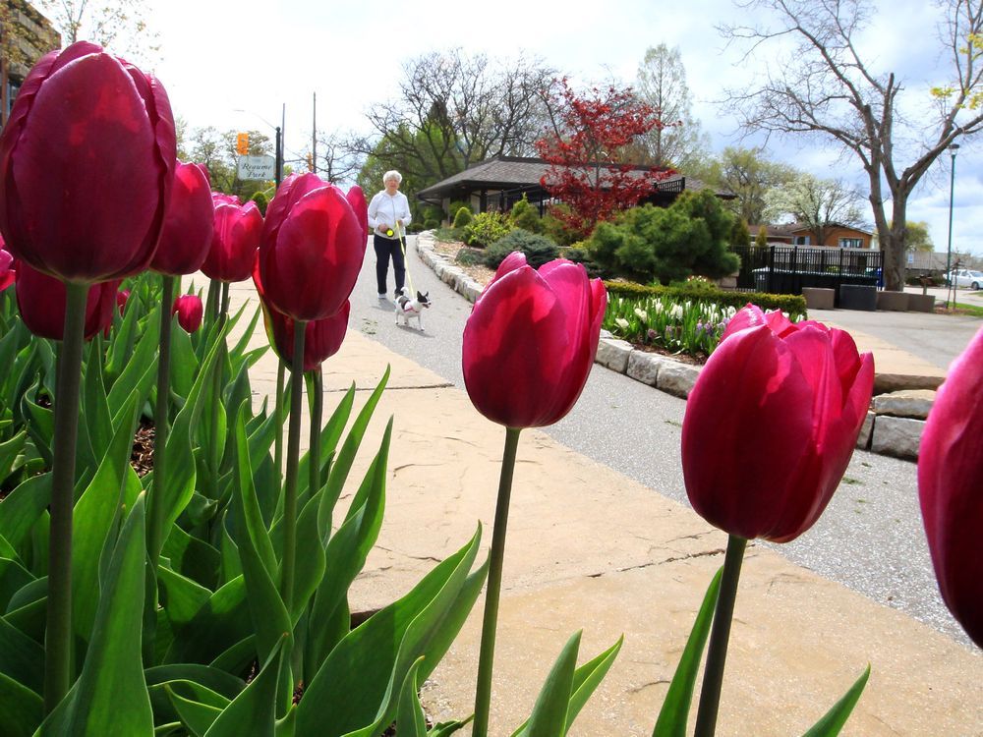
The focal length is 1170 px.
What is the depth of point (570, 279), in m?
0.521
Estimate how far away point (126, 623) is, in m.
0.494
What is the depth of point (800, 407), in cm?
46.3
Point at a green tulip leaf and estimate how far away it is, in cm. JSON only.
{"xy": [258, 553], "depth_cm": 56.9}
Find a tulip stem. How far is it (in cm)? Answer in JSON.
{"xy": [62, 503], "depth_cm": 47.4}
